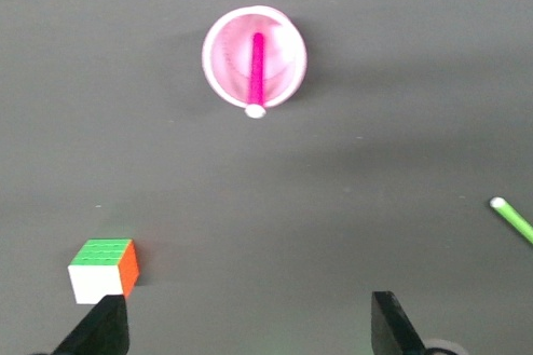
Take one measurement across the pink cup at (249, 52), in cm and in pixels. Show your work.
Actual size ~ 9.2 cm
Opposite edges: (217, 20), (291, 94)
Apparent size = sqrt((291 - 217)**2 + (94 - 20)**2) = 105 px
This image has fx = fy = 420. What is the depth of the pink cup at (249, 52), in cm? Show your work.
Distance from the camera = focal length * actual size / apparent size = 420 * 9.2 / 105 = 36.8 cm
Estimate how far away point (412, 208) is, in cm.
54.3
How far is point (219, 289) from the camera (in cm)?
59.9
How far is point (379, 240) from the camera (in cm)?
56.2
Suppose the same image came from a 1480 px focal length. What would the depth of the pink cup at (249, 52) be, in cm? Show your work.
Distance from the camera = focal length * actual size / apparent size = 1480 * 9.2 / 105 = 129.7 cm
